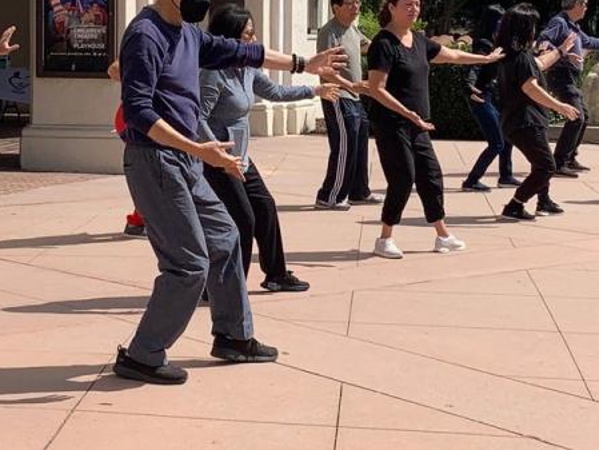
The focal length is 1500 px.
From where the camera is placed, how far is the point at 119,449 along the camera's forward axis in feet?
16.3

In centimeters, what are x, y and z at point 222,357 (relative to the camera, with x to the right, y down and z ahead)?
(-32, 55, 622)

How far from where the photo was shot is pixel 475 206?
11.7 m

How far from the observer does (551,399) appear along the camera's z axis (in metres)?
5.80

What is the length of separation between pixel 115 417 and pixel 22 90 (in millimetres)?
14574

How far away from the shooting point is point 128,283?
811 cm

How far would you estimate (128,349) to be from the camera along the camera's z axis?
5.89m

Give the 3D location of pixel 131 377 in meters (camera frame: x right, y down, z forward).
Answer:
(-0.66, 0.60, 5.88)

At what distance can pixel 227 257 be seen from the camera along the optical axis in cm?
599

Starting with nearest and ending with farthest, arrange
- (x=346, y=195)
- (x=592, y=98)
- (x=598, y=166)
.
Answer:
(x=346, y=195), (x=598, y=166), (x=592, y=98)

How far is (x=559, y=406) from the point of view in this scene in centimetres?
571

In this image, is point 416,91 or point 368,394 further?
point 416,91

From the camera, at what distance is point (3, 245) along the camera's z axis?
9.38 m

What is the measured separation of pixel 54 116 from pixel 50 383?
831 cm

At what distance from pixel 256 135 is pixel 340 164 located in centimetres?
663

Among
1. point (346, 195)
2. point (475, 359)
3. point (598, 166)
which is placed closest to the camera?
point (475, 359)

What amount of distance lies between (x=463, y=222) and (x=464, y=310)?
3393mm

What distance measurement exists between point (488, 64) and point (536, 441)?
7343 millimetres

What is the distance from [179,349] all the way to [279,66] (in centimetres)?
136

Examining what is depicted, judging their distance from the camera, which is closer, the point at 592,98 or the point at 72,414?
the point at 72,414

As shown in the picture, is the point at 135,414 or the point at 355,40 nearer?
the point at 135,414

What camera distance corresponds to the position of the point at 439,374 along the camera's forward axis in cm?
615

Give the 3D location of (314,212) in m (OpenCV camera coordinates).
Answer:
(0.11, -0.09, 11.24)
